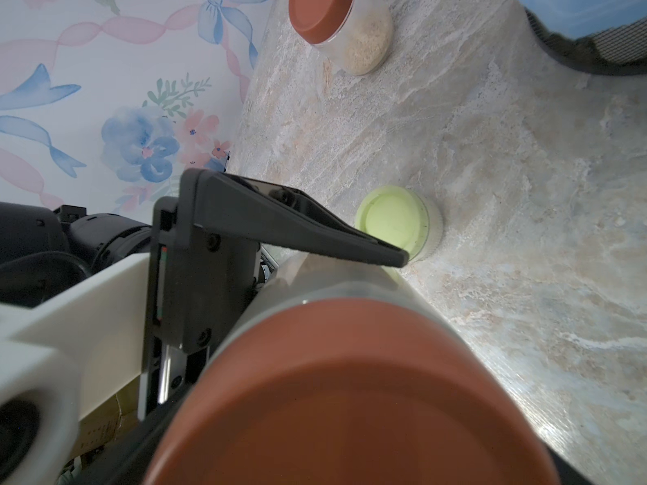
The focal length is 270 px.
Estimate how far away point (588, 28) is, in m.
0.105
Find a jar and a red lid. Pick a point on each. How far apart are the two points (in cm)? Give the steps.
Jar: pixel (345, 25), depth ≈ 31.2 cm
Red lid: pixel (318, 15), depth ≈ 29.7 cm
Difference in the image plane ≈ 3.0 cm
Depth difference = 31.2 - 29.7 = 1.5 cm
Straight-line distance = √(difference in the image plane² + depth difference²) = √(3.0² + 1.5²) = 3.4 cm
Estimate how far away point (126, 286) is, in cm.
10.7
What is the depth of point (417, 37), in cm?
34.3
